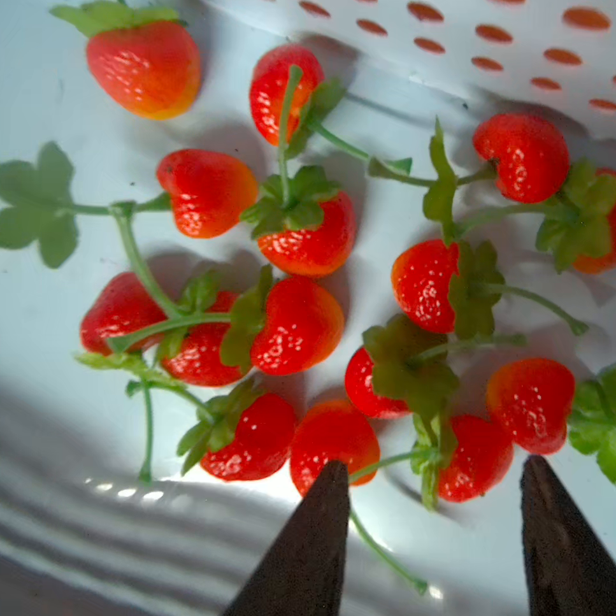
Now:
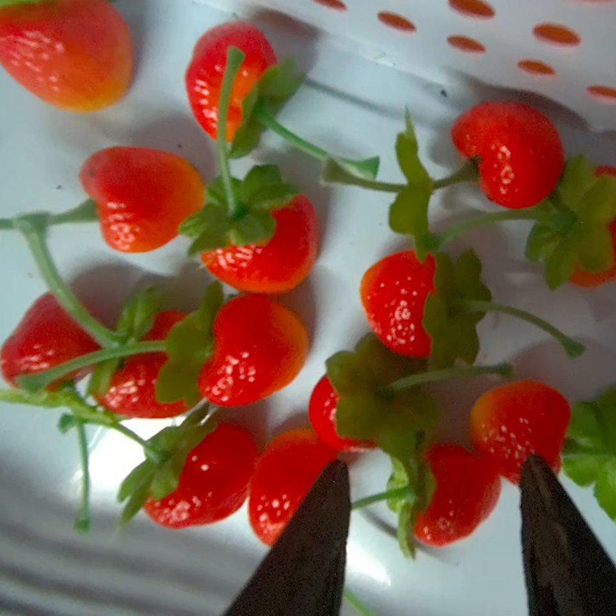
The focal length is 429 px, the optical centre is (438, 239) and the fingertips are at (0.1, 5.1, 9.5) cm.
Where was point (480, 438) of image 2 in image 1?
[495, 406]
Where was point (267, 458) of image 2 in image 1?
[306, 424]
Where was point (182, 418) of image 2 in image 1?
[231, 388]
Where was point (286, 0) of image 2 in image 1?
[336, 28]
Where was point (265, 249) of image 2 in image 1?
[314, 235]
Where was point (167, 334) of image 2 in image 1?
[230, 306]
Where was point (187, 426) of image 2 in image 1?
[237, 393]
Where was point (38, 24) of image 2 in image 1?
[131, 46]
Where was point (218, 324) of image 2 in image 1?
[269, 301]
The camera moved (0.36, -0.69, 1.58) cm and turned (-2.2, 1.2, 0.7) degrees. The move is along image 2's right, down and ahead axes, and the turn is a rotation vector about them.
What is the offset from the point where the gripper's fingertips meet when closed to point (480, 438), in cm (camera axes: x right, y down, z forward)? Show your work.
Same point in image 1: (495, 406)
Lens distortion: small
Corrected for the turn = (495, 406) rotated by (2.2, -1.2, -0.7) degrees = (487, 386)
Disparity in y = 386 - 438 = -52 px
Pixels from centre = 386 - 239 = 147 px
Depth = (focal length * move down - pixels from centre * move ahead) / disparity = (429 * (-0.69) - 147 * 1.58) / (-52) = (-296.01 - 232.26) / (-52) = -528.27 / (-52) = 10.2 cm
Right of the camera ≈ 1.0 cm
Down from the camera ≈ 4.4 cm
From the fingertips = (right, down, depth) - fingertips = (1.0, 4.4, 10.2) - (0.1, 5.1, 9.5) = (0.9, -0.7, 0.7) cm
Would the fingertips close on that exact spot? maybe
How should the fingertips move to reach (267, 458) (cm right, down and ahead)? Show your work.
Same point in image 1: (306, 424)
Lens distortion: small
Corrected for the turn = (306, 424) rotated by (2.2, -1.2, -0.7) degrees = (300, 408)
Disparity in y = 408 - 458 = -50 px
Pixels from centre = 408 - 239 = 169 px
Depth = (focal length * move down - pixels from centre * move ahead) / disparity = (429 * (-0.69) - 169 * 1.58) / (-50) = (-296.01 - 267.02) / (-50) = -563.03 / (-50) = 11.3 cm
Right of the camera ≈ -4.5 cm
Down from the camera ≈ 5.4 cm
From the fingertips = (right, down, depth) - fingertips = (-4.5, 5.4, 11.3) - (0.1, 5.1, 9.5) = (-4.6, 0.3, 1.8) cm
Would the fingertips close on that exact spot? maybe
